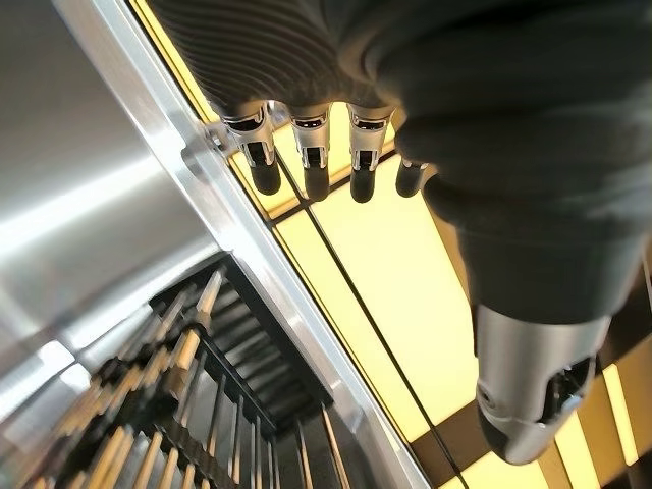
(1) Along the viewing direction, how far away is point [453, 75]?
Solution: Estimated at 2 inches.
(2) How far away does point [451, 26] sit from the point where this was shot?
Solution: Maybe 2 inches.
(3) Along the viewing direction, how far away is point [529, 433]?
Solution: 3 inches or so.
